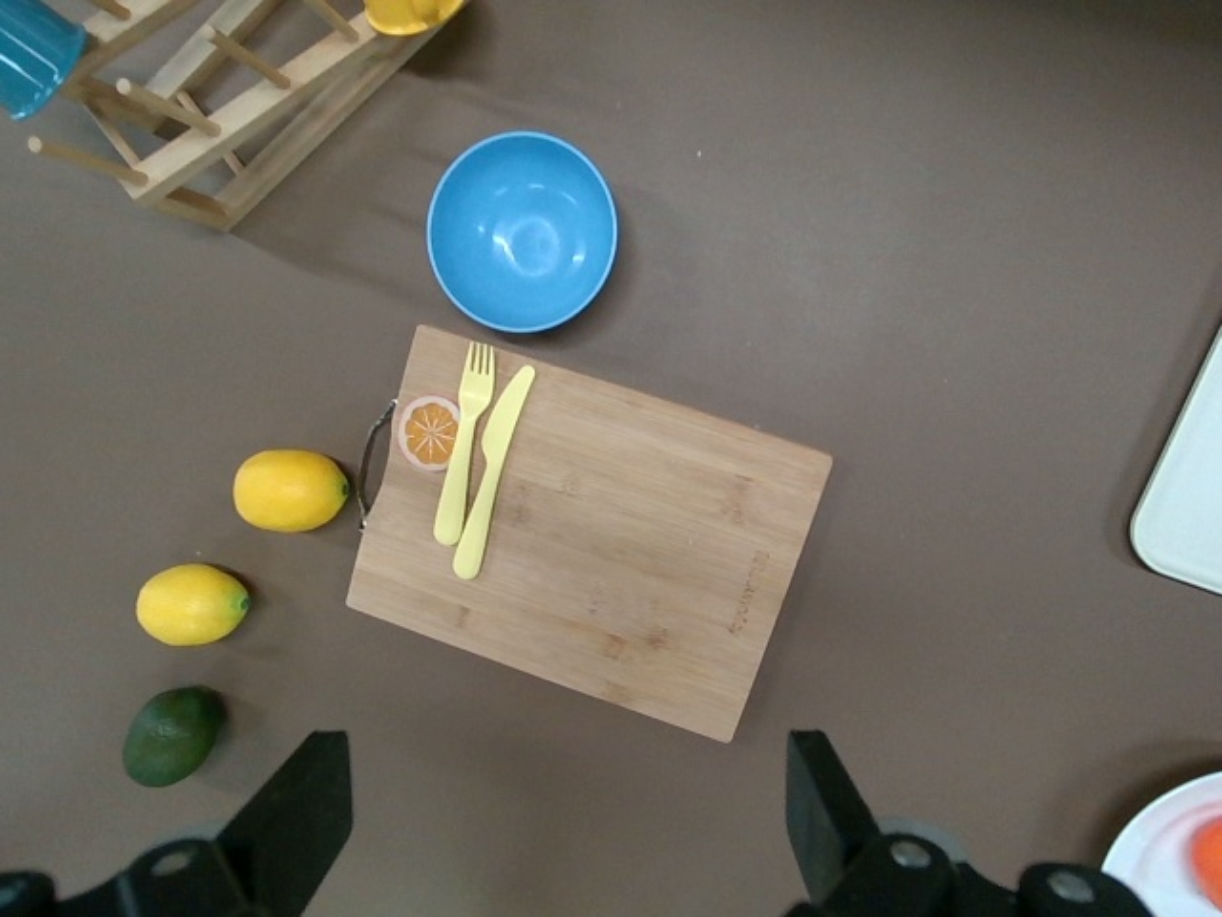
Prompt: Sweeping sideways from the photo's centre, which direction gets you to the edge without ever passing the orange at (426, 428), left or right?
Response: Right

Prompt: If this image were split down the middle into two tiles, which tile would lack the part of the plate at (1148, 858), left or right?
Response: Left

